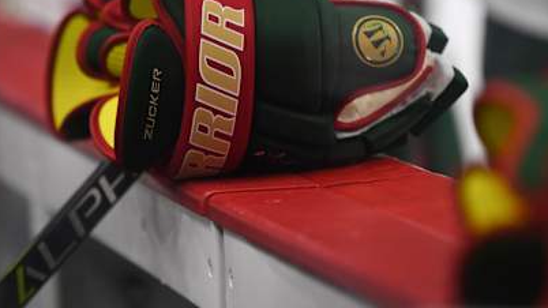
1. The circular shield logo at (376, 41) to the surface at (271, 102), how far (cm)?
Roughly 10.6 centimetres in a straight line.
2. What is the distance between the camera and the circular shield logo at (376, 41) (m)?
That's 1.611 metres.
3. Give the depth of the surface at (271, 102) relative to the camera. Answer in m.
Approximately 1.582 metres.
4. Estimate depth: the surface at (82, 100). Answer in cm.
Looks like 177.6 centimetres.
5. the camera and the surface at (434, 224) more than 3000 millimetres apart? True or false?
false
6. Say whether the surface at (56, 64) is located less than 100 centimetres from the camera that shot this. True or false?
false
